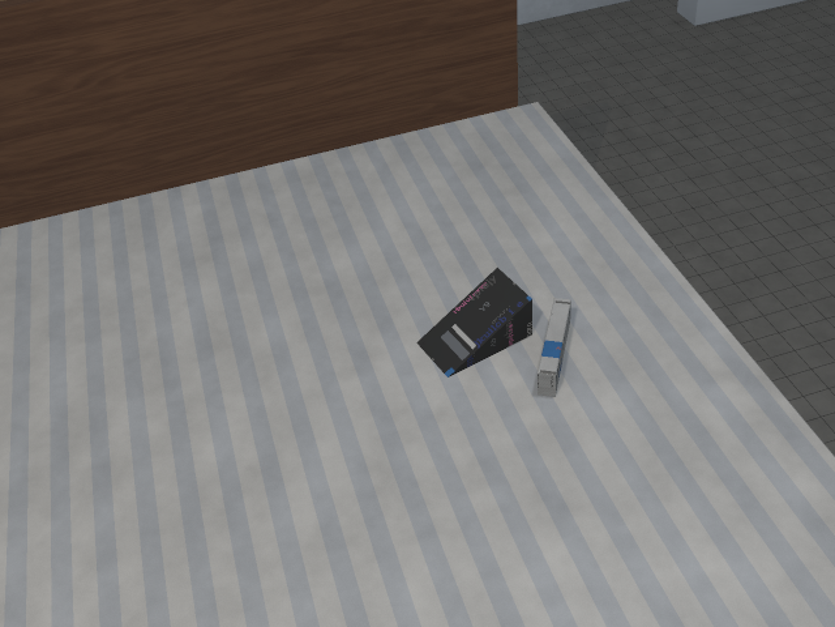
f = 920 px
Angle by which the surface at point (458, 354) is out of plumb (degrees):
64 degrees
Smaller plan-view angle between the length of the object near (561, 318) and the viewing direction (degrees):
19 degrees
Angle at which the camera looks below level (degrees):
42 degrees
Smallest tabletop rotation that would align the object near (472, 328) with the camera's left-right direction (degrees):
31 degrees
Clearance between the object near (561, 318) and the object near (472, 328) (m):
0.016 m
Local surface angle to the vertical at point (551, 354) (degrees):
89 degrees
